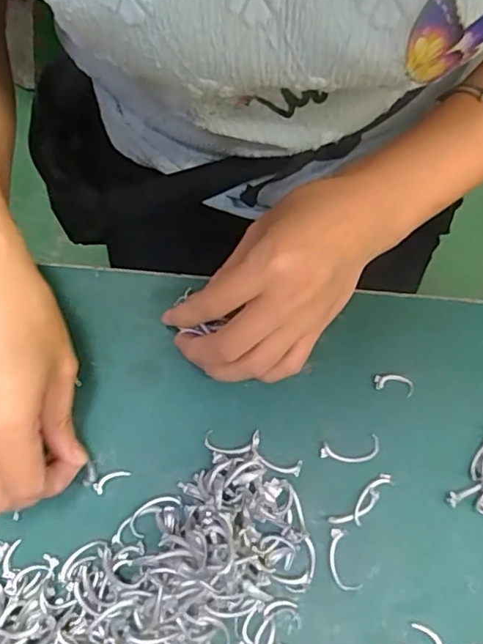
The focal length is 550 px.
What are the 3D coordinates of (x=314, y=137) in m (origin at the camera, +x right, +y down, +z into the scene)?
(0.044, -0.111, 0.328)

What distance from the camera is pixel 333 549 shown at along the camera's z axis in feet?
0.963

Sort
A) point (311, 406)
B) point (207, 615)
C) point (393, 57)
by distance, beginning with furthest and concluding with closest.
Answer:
point (311, 406), point (207, 615), point (393, 57)

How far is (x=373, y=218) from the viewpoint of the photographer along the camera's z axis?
11.68 inches

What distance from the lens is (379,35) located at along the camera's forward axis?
0.704ft

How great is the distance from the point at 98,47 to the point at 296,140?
12.8 cm

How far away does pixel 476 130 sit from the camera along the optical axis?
0.306 m

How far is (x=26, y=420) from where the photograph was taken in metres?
0.241

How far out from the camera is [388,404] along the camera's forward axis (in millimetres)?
310

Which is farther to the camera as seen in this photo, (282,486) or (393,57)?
(282,486)

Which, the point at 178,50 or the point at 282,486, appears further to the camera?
the point at 282,486

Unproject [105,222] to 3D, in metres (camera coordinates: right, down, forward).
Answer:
(-0.121, -0.088, 0.486)

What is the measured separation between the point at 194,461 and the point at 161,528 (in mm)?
39

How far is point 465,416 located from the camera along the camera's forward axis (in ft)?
1.015

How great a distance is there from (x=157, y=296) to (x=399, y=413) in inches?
6.04

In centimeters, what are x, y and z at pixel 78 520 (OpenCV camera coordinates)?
(-8.8, 10.7, 29.8)

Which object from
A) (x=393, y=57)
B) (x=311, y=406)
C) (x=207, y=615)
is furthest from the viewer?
(x=311, y=406)

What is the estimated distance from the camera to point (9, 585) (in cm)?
28.7

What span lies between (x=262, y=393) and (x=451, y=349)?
111 mm

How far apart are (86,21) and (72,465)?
0.671 ft

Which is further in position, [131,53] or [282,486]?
[282,486]

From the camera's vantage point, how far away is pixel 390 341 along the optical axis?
12.41 inches

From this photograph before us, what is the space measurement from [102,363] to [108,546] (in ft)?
0.321
